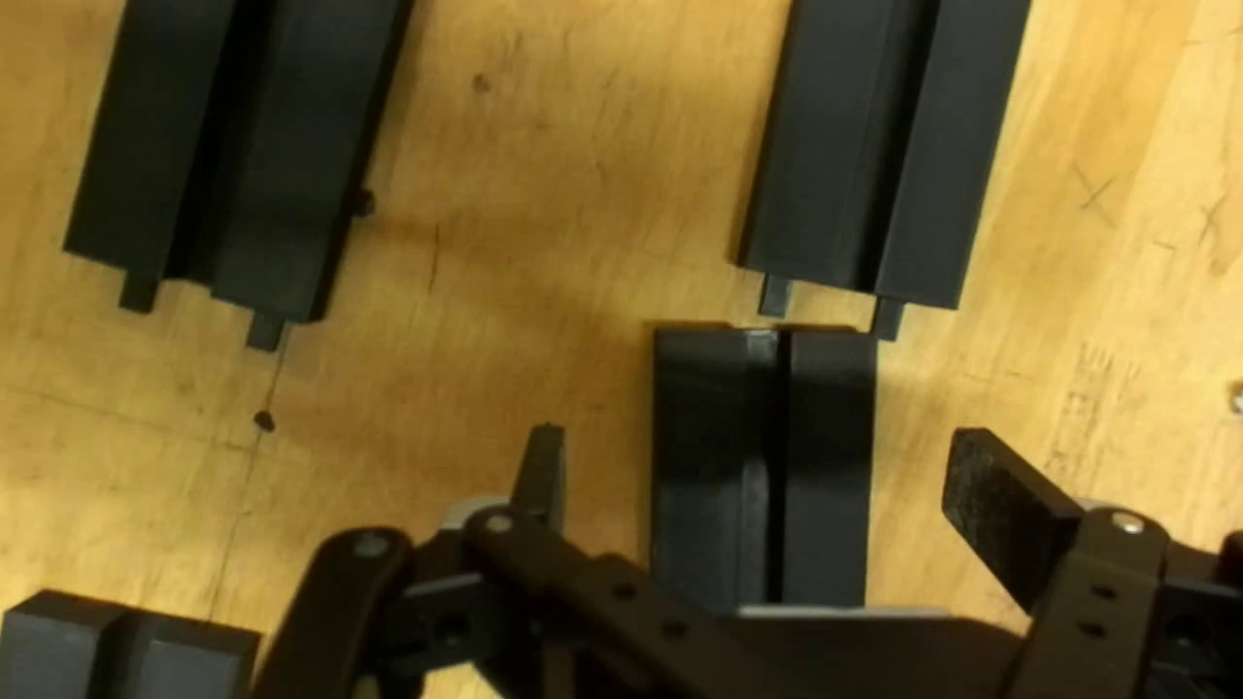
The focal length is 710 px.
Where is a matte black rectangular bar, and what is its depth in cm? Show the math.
Pixel: (977, 35)
Edges: (910, 137), (993, 156)
Size in pixels = sqrt((993 - 910)^2 + (156 - 137)^2) = 85 px
True size: about 2.5 cm
Distance from the camera = focal length * true size / size in pixels = 710 * 2.5 / 85 = 20.9 cm
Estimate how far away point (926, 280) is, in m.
0.205
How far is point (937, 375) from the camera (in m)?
0.222
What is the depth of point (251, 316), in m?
0.206
